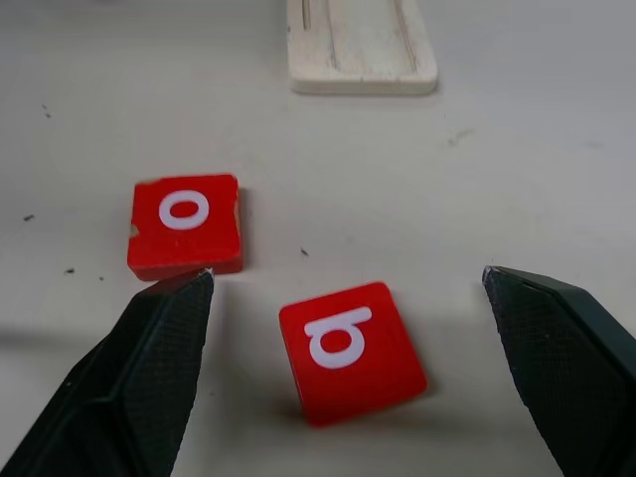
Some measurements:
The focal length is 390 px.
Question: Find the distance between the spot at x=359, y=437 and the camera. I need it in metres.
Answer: roughly 0.091m

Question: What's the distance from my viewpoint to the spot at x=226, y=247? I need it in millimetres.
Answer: roughly 104mm

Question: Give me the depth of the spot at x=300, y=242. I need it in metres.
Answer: roughly 0.117m

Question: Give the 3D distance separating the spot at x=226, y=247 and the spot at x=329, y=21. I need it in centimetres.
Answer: roughly 11.9cm

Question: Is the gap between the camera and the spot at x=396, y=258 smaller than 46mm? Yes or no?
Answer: no

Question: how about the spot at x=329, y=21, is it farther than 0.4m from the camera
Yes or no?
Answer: no

